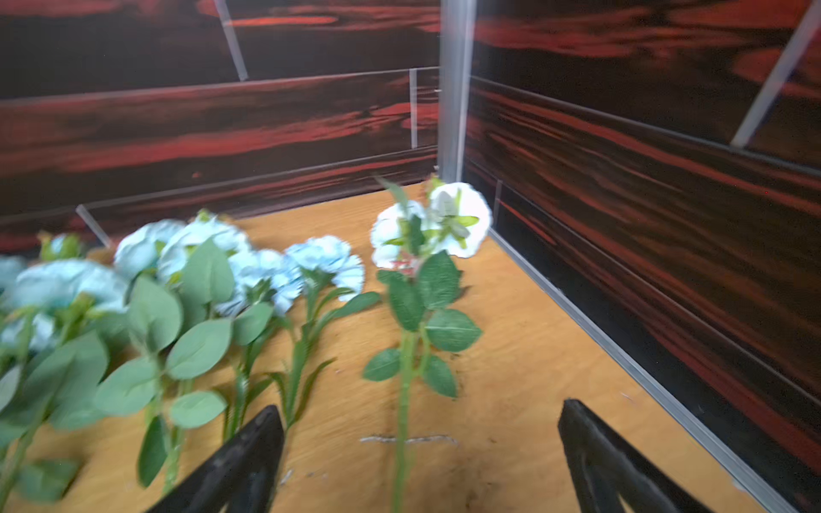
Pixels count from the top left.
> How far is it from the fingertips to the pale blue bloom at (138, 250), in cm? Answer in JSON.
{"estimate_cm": 30.8}
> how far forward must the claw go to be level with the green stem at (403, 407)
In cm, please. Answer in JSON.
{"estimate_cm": 7.2}
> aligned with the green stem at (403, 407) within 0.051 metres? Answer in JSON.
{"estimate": false}
